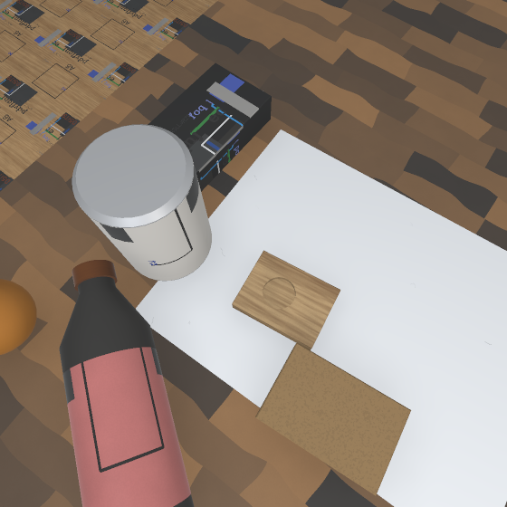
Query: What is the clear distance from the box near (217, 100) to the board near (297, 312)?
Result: 8.3 cm
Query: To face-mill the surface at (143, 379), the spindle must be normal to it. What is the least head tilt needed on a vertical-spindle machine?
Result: 50 degrees
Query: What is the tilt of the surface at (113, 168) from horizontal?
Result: 0 degrees
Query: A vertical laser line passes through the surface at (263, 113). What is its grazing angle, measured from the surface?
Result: 0 degrees
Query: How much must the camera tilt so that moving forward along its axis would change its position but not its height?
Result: 68 degrees
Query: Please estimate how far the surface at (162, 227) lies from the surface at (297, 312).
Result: 12.6 cm
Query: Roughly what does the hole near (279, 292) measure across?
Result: 2.6 cm
